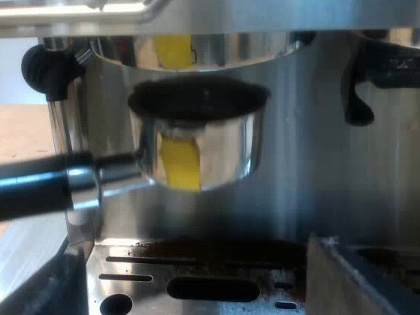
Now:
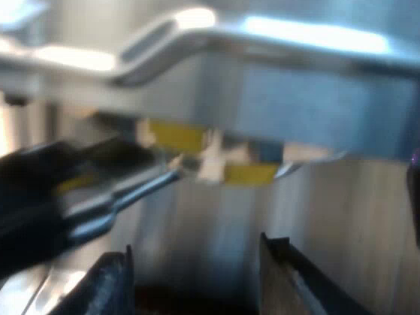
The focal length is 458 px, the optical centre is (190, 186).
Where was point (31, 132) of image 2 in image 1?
[66, 125]
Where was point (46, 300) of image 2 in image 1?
[96, 263]
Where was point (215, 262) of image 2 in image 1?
[223, 207]
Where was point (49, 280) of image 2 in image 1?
[94, 250]
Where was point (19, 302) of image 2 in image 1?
hidden
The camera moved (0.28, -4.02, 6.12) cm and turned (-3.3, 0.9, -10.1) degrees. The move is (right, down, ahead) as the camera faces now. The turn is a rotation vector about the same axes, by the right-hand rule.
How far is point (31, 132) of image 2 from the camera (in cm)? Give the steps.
Match in image 1: (66, 125)
Lens distortion: small
With the camera's turn undone = (66, 125) rotated by (3.3, -0.9, 10.1) degrees = (72, 76)
Parallax in y = 76 - 132 = -56 px
Pixels from centre = 76 - 186 = -110 px
Depth = (focal length * move down - pixels from centre * move ahead) / parallax = (458 * (-4.02) - (-110) * 6.12) / (-56) = (-1841.16 - (-673.2)) / (-56) = -1167.96 / (-56) = 20.9 cm
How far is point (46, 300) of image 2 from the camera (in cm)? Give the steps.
Match in image 1: (96, 263)
Lens distortion: small
With the camera's turn undone = (96, 263) rotated by (3.3, -0.9, 10.1) degrees = (79, 218)
Parallax in y = 218 - 300 = -82 px
Pixels from centre = 218 - 186 = 32 px
Depth = (focal length * move down - pixels from centre * move ahead) / parallax = (458 * (-4.02) - 32 * 6.12) / (-82) = (-1841.16 - 195.84) / (-82) = -2037 / (-82) = 24.8 cm
